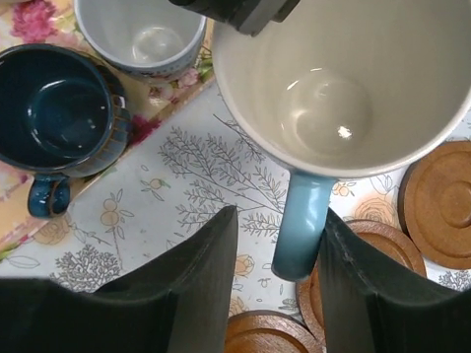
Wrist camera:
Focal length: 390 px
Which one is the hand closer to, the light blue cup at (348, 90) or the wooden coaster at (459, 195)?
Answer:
the light blue cup
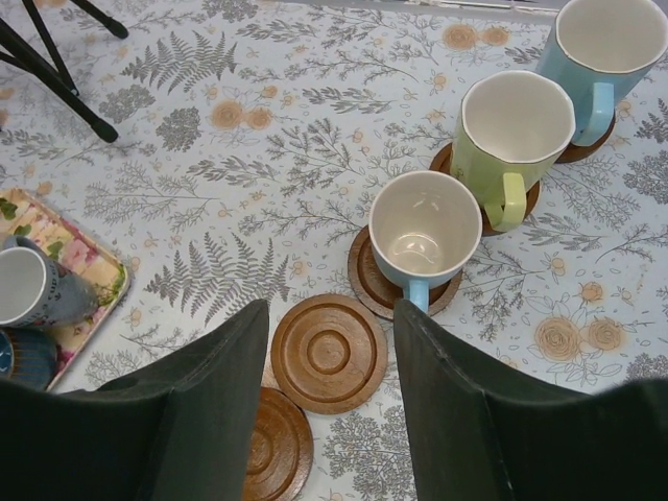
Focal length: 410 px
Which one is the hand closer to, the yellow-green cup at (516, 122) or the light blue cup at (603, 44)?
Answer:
the yellow-green cup
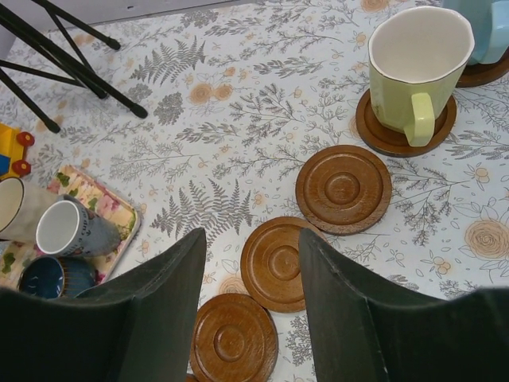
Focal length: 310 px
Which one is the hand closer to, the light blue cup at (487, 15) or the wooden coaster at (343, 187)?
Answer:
the wooden coaster
